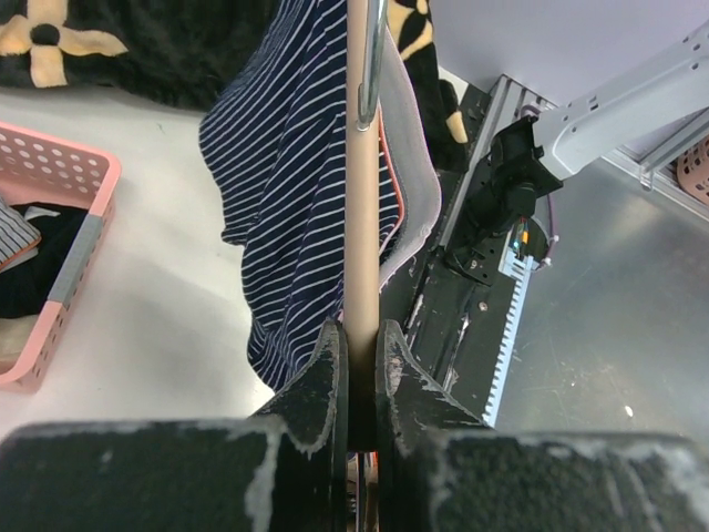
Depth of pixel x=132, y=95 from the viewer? about 56.1 centimeters
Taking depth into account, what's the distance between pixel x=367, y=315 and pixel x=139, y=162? about 48.0 centimeters
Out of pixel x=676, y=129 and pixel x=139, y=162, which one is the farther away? pixel x=676, y=129
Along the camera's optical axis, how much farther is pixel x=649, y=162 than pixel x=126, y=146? about 26.4 centimeters
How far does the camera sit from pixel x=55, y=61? about 47.6 centimeters
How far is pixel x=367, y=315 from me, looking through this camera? about 12.9 centimeters
